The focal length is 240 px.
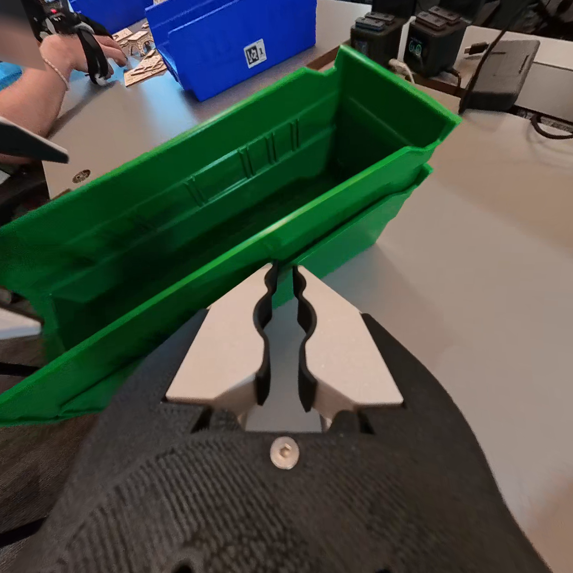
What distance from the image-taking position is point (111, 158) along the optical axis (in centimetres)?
44.3

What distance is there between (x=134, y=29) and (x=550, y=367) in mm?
1335

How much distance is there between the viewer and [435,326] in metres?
0.211

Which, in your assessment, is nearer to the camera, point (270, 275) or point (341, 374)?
point (341, 374)

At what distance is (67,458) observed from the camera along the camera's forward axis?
0.942 m

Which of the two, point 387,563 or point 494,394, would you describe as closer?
point 387,563

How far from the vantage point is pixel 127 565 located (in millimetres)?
37

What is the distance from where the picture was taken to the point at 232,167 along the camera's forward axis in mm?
184

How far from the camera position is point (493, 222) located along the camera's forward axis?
0.243m

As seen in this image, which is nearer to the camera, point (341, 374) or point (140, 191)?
point (341, 374)

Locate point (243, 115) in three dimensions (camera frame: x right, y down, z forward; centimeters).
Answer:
(-2.9, -11.5, 16.2)

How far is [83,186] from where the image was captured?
0.145 metres

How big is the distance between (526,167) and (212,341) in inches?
14.71

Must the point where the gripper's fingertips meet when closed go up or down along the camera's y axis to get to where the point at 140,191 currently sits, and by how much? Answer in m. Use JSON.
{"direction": "up", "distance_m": 0.049}

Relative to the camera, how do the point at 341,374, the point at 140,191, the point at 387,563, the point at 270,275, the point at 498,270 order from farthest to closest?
the point at 498,270 > the point at 140,191 > the point at 270,275 > the point at 341,374 > the point at 387,563

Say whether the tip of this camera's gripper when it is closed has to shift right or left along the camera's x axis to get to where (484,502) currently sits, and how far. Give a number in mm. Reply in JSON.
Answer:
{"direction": "right", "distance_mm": 38}

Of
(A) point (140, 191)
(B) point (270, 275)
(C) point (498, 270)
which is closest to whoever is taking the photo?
(B) point (270, 275)

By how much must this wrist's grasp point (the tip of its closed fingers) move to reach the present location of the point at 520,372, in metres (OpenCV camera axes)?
(0.179, 0.080, 0.030)

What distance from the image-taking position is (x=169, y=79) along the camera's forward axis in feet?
1.822

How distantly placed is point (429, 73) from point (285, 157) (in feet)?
1.143

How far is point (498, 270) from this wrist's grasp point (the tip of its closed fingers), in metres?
0.207

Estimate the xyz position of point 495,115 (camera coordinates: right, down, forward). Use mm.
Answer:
(269, -220, 309)

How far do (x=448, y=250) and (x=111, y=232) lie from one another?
11.60 inches

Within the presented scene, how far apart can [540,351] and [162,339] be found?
275mm

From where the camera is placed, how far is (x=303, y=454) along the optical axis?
0.164 feet

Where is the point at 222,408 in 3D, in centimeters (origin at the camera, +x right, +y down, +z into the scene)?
(-1.7, 3.2, 6.3)

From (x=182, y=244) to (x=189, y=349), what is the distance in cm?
15.2
